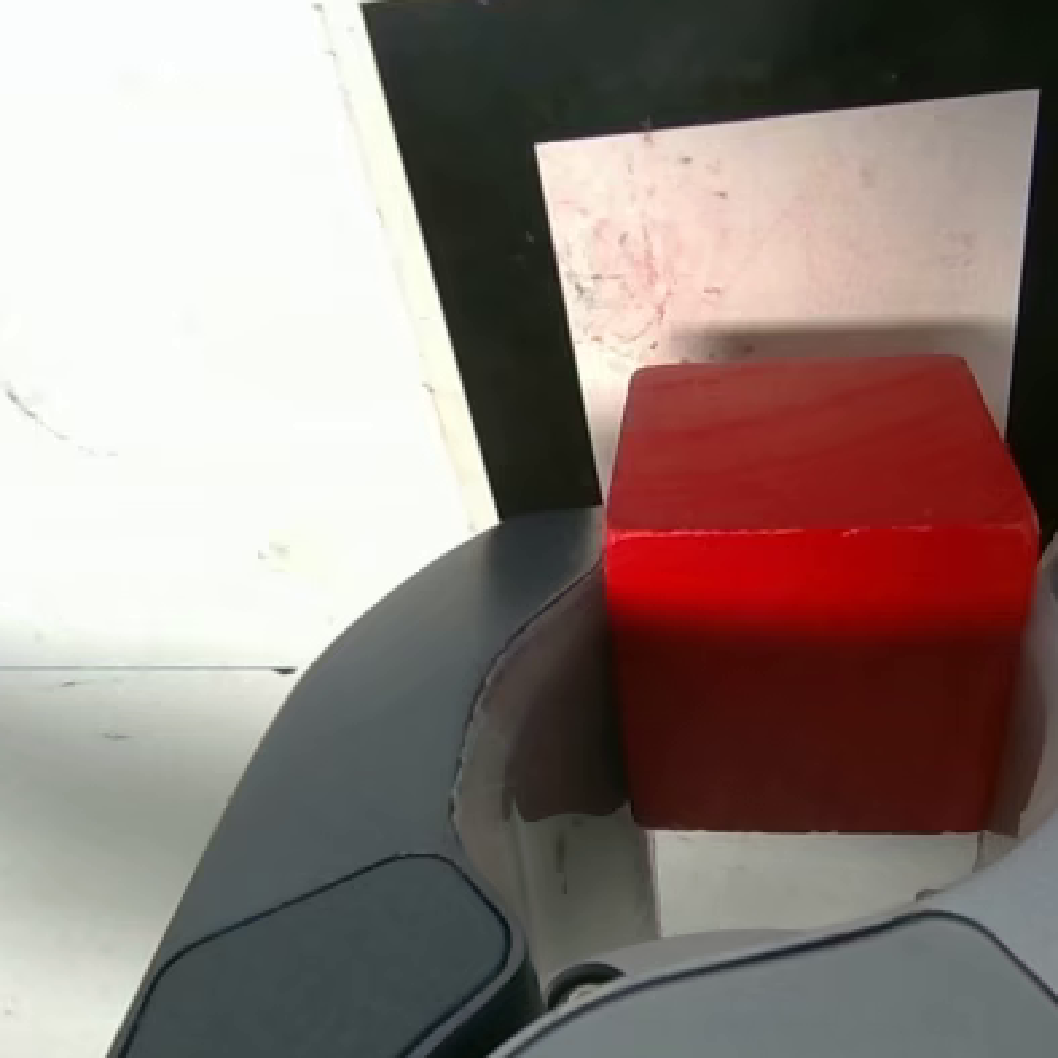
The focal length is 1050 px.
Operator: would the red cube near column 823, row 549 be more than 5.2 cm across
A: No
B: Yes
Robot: A
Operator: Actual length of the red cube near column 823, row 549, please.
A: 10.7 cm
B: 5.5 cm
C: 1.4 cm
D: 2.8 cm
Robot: B
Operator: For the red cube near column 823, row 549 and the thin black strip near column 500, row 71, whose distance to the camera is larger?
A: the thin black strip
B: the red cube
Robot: A
